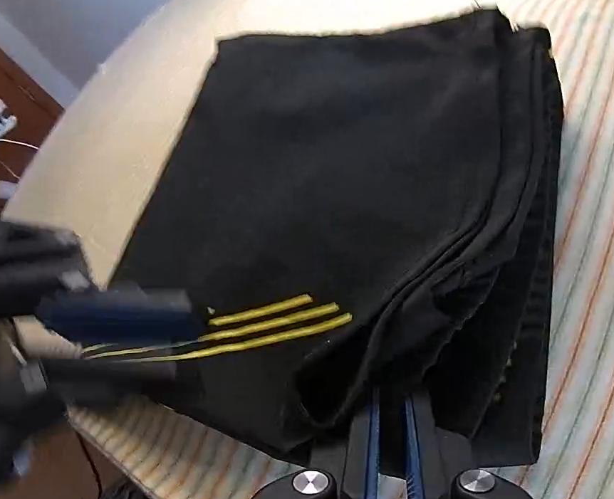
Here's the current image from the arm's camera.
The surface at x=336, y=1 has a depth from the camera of 33.3 centimeters.
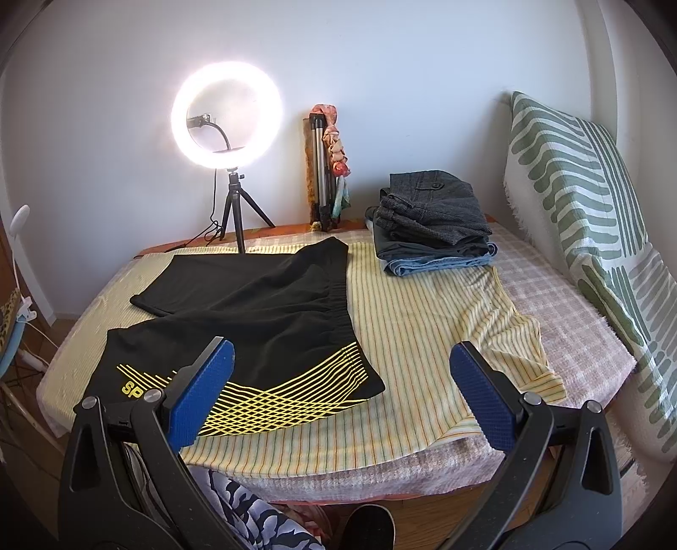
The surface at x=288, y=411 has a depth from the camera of 25.9 centimeters.
